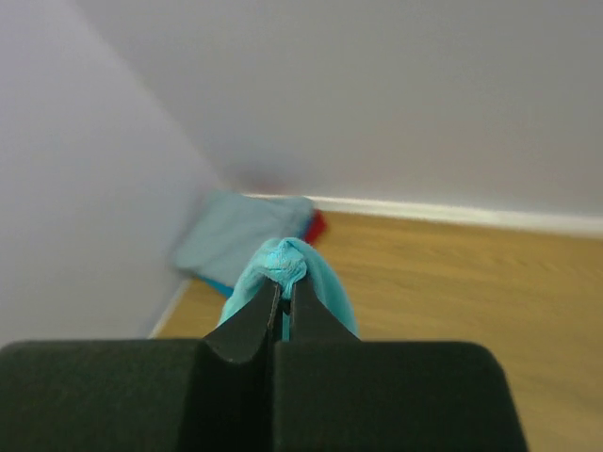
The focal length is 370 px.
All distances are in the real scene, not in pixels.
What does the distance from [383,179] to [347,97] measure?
0.596 feet

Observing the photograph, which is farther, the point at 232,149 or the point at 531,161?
the point at 232,149

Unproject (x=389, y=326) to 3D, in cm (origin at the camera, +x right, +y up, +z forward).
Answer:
(13.6, -15.6, 58.6)

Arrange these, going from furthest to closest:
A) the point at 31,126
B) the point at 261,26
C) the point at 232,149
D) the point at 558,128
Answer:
the point at 232,149 > the point at 31,126 > the point at 261,26 > the point at 558,128

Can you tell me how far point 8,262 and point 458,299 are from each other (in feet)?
2.389

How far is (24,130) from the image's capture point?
607mm

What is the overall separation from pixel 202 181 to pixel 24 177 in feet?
1.255

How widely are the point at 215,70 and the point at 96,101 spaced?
0.262 meters

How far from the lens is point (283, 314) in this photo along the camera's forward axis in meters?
0.101

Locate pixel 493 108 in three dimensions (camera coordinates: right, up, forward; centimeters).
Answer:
(24.6, 15.5, 47.7)

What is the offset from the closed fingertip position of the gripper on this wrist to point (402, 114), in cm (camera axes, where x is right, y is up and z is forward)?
(15.1, 18.7, 39.3)

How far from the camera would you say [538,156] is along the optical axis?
0.508m

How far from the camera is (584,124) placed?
44.5 cm

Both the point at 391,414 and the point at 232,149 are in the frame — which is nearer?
the point at 391,414

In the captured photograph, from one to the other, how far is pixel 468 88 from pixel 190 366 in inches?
20.49

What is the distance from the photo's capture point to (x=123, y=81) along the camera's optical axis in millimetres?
732

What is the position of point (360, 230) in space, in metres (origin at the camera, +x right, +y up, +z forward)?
(0.110, -0.004, 0.728)

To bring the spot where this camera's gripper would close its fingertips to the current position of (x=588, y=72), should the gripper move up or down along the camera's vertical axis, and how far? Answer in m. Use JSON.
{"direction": "up", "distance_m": 0.188}

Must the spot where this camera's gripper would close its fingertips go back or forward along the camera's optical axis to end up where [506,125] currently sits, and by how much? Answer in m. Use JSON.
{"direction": "forward", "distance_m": 0.339}

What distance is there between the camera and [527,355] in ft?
1.583

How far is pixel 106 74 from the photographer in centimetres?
71.2

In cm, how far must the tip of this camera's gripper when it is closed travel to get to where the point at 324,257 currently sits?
57.9

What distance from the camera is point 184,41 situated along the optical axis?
0.591m

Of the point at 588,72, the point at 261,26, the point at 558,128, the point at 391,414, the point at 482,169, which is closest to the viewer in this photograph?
the point at 391,414

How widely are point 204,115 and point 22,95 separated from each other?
29.8 centimetres

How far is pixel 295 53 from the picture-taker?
52.7 cm

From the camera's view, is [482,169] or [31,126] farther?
[31,126]
